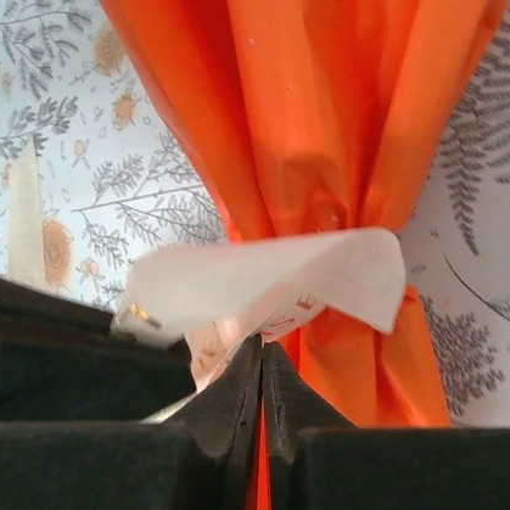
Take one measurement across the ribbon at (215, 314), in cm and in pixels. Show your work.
True size ~ 7.9 cm
Opposite edges: (110, 324), (402, 299)
Apparent size = sqrt((402 - 110)**2 + (324 - 299)**2) = 293 px
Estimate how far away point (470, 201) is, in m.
0.176
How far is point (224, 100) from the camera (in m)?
0.159
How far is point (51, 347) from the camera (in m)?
0.102
